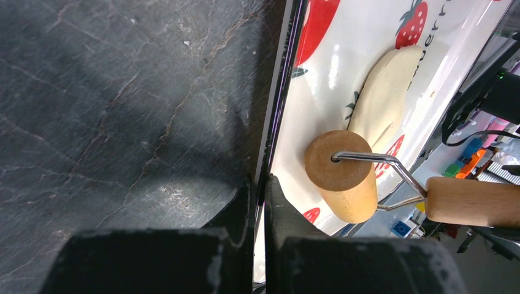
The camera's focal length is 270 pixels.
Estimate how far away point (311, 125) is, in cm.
15.7
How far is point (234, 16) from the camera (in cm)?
9.2
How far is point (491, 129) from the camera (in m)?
0.62
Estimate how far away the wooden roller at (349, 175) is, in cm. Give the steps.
Physical size ~ 3.5 cm
Edges: (312, 182), (374, 172)
Apparent size = sqrt((374 - 312)**2 + (182 - 172)**2) = 63 px
Depth = focal length * physical size / apparent size = 270 * 3.5 / 63 = 15.0 cm
